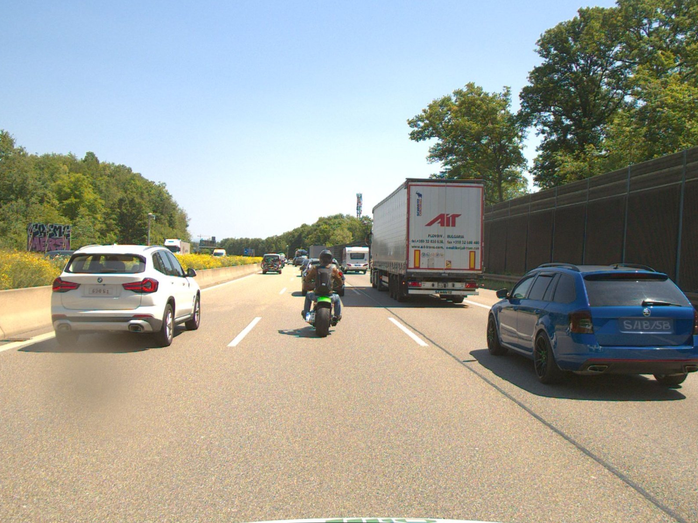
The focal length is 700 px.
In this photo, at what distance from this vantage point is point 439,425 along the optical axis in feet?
21.6

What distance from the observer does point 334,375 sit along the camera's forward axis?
9.22 metres

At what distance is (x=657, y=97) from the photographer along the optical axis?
49.2 m

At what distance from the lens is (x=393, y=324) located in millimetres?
16553

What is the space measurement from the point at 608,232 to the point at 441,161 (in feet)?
165

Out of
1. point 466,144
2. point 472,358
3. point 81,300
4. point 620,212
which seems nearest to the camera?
point 81,300

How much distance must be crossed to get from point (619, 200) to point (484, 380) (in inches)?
818

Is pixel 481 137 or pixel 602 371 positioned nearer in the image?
pixel 602 371

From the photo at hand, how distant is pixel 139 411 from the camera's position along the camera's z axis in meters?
7.04

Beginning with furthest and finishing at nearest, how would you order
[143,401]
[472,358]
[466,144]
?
[466,144] → [472,358] → [143,401]

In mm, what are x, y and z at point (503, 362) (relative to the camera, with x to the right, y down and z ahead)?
(2362, 1470, 10780)

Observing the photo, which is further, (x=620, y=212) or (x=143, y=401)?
(x=620, y=212)

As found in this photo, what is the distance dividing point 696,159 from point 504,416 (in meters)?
18.7

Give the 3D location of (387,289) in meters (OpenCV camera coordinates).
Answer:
(1.82, 1.25, 33.50)

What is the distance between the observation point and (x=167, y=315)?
469 inches

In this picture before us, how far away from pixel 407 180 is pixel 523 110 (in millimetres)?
55278

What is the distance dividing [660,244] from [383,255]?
11.5 metres

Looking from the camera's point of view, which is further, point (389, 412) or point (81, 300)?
point (81, 300)

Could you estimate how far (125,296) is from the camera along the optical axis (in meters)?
10.5

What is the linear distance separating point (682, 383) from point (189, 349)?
745cm

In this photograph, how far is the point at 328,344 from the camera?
12691 mm

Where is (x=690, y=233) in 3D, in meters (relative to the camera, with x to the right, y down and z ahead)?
(10.82, -0.84, 22.39)

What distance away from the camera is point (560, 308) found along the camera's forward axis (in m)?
8.79
